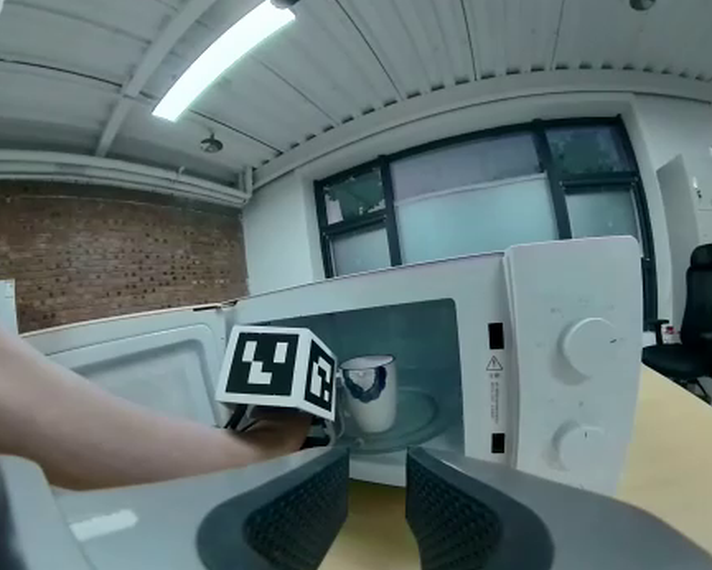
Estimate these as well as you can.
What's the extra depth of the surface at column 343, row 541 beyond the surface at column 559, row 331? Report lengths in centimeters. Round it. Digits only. 3
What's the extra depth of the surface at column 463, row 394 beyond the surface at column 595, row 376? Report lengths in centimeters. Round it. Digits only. 8
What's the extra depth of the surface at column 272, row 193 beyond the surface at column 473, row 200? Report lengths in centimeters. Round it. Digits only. 80
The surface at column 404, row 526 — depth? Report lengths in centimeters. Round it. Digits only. 17
